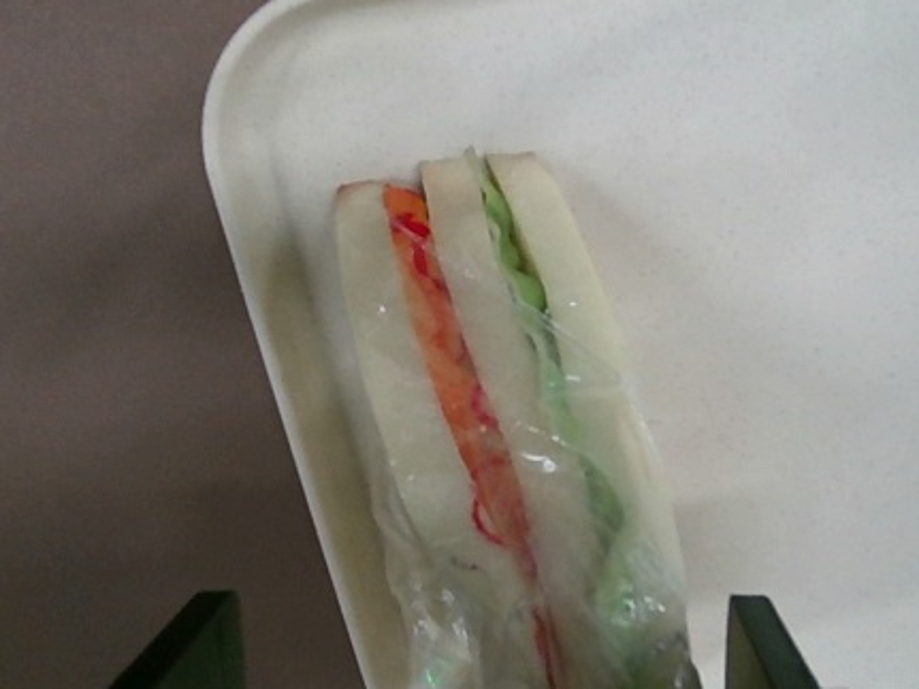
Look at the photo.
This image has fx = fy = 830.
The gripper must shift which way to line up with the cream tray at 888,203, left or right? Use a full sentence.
Horizontally, the cream tray at 888,203 is offset from the gripper to the right.
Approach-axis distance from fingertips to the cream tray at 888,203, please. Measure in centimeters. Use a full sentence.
The fingertips would come level with the cream tray at 888,203 after a forward move of 4.2 cm.
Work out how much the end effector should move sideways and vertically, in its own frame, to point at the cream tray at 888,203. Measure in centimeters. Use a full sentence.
In the tool frame, pointing the fingers straight at the cream tray at 888,203 calls for a shift of 9.1 cm to the right and 7.9 cm up.
